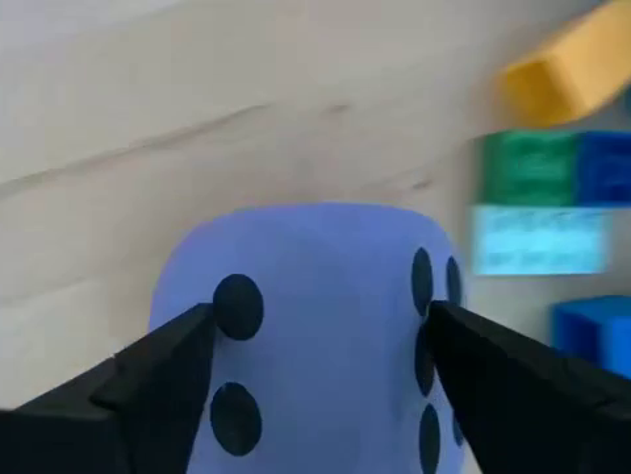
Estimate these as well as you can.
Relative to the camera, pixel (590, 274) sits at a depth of 22.6 centimeters.
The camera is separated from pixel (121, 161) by 16.8 centimeters.
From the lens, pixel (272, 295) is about 9.5 centimeters away.
